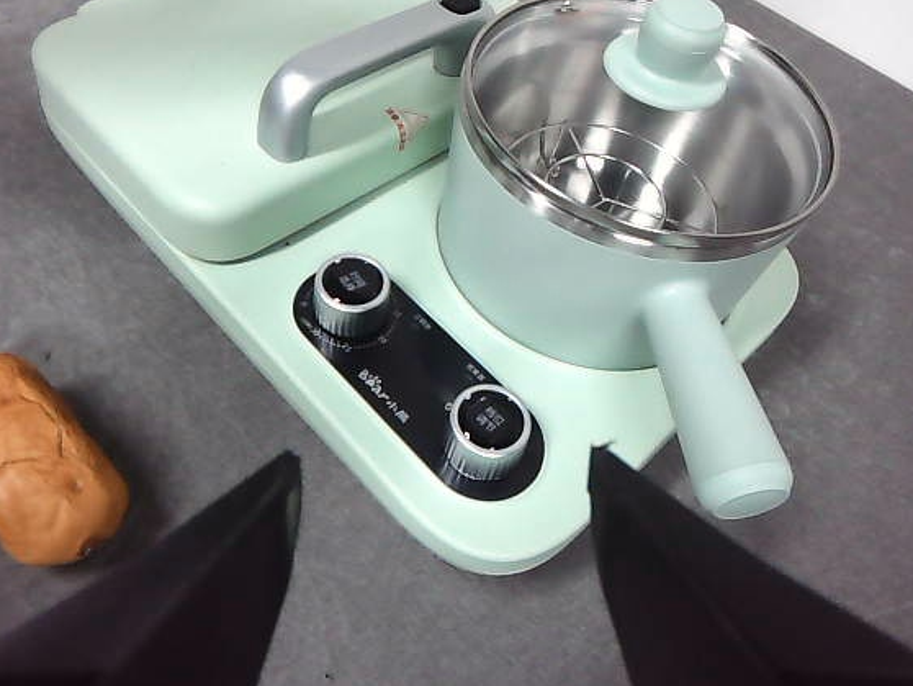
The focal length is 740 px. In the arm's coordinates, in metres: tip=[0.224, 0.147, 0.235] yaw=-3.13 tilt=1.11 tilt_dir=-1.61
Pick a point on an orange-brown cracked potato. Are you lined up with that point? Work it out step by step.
Orange-brown cracked potato: pixel (46, 488)
Where the gripper would land, going straight down: below the picture
Error right in the picture ≈ -0.134 m
Error up in the picture ≈ 0.074 m
Picture right, in the arm's axes = (cos(yaw), sin(yaw)) = (cos(-3.13), sin(-3.13)) = (-1.000, -0.012)
Picture up, in the arm's axes = (-sin(yaw), cos(yaw)) = (0.012, -1.000)
Move = error right × picture right + error up × picture up = -0.134 × (-1.000, -0.012) + 0.074 × (0.012, -1.000) = (0.135, -0.072) m
New position = tip + move = (0.224, 0.147) + (0.135, -0.072) = (0.359, 0.075) m
Length of the move = √(0.135² + (-0.072)²) = 0.153 m
Lined up (within 0.02 m)? 0.153 ≥ 0.02, so no
